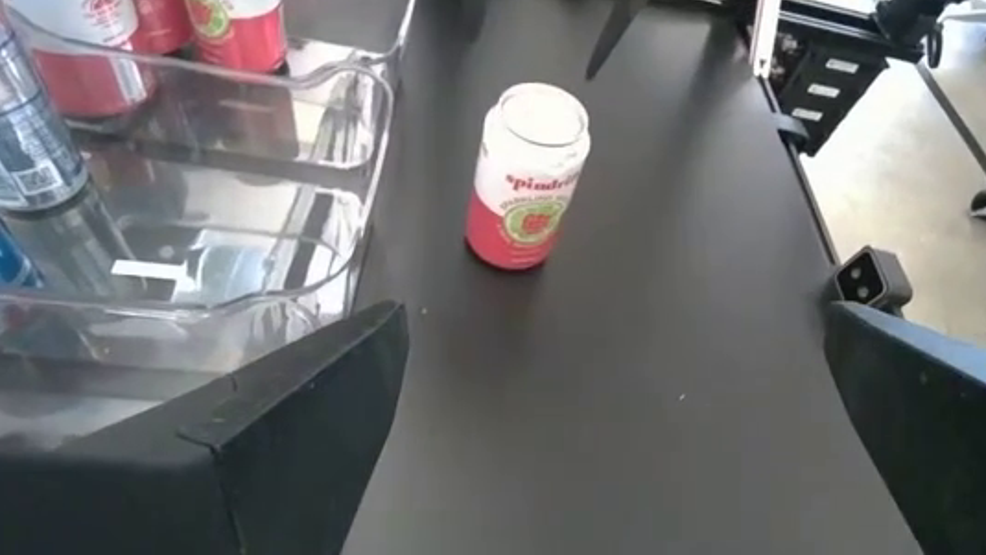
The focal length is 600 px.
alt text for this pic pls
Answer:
A red and white drink can stands on a dark tabletop between two black gripper fingers, next to a clear plastic organizer.
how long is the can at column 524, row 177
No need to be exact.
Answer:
Approx. 13 cm.
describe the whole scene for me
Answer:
A black gripper reaches over a dark tabletop where a red and white can stands upright by itself. On the left is a clear plastic organizer with more cans in it, some red and white and some blue or silver. On the right, past the table edge, there's black equipment and a pale floor.
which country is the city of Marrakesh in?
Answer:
Marrakesh is in Morocco.
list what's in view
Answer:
Drink cans, clear plastic bin, dark tabletop, black gripper fingers, small black device at the table edge
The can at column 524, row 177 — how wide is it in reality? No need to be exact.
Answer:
Approx. 6 cm.
